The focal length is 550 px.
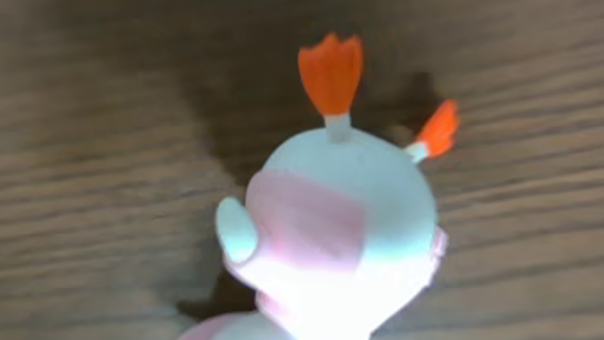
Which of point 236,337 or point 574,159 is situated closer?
point 236,337

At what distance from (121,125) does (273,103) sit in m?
0.050

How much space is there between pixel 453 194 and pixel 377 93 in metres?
0.042

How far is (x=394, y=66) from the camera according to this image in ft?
0.601

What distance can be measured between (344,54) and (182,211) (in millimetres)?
77

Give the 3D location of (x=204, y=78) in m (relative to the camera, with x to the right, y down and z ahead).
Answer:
(-0.032, -0.030, 0.178)

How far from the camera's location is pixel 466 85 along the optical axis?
0.185 meters

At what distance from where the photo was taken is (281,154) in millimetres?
146

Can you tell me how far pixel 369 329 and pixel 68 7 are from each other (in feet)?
0.446

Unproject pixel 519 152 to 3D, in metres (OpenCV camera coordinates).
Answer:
(0.070, -0.005, 0.187)

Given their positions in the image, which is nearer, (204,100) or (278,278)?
(278,278)

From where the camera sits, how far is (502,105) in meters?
0.186

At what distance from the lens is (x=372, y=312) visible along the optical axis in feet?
0.458

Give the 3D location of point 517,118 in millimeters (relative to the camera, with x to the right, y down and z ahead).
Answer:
(69, -16, 187)

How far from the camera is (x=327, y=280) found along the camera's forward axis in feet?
0.437

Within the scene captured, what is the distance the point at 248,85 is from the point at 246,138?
17mm

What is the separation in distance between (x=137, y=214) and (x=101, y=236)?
0.046ft

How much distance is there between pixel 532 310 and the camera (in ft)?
0.620

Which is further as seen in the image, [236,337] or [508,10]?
[508,10]

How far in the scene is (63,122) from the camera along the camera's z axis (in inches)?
6.86

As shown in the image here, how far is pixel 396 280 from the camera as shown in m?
0.138
